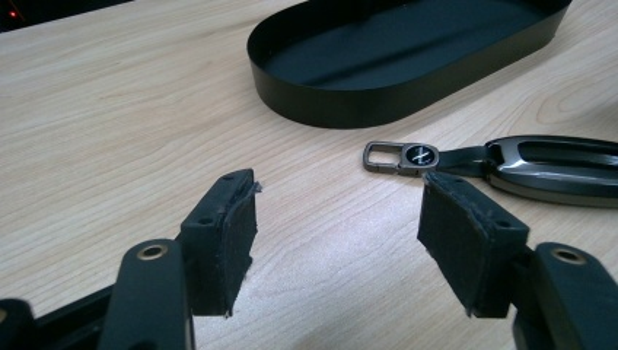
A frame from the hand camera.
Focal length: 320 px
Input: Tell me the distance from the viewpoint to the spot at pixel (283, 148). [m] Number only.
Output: 0.207
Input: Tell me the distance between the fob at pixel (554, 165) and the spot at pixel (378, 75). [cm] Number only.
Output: 13.8
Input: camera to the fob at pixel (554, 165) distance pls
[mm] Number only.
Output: 161
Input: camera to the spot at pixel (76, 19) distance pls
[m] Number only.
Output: 0.398
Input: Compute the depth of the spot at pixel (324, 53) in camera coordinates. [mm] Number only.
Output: 283
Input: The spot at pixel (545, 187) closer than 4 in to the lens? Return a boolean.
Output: false
